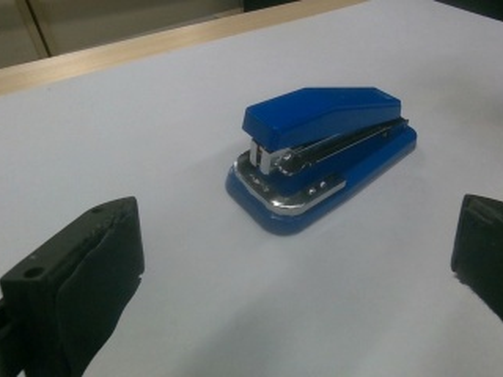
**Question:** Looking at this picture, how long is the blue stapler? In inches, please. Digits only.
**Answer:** 4.5

